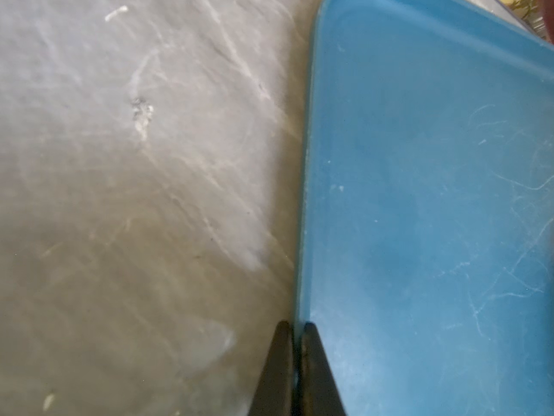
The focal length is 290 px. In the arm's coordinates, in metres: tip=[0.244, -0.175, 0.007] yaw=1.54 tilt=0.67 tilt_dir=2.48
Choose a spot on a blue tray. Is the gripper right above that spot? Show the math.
Blue tray: pixel (493, 167)
Going straight down, the gripper lands at: (288, 334)
Offset right in the image: about 0.113 m
Offset up in the image: about 0.057 m
Image right, in the arm's axes = (cos(yaw), sin(yaw)) = (cos(1.54), sin(1.54)) = (0.031, 1.000)
Image up, in the arm's axes = (-sin(yaw), cos(yaw)) = (-1.000, 0.031)
Move = offset right * image right + offset up * image up = 0.113 * (0.031, 1.000) + 0.057 * (-1.000, 0.031) = (-0.053, 0.115) m
Goal = tip + move = (0.244, -0.175) + (-0.053, 0.115) = (0.191, -0.060) m
Length of the move = sqrt((-0.053)^2 + 0.115^2) = 0.127 m
Lined up (within 0.02 m)? 0.127 >= 0.02, so no
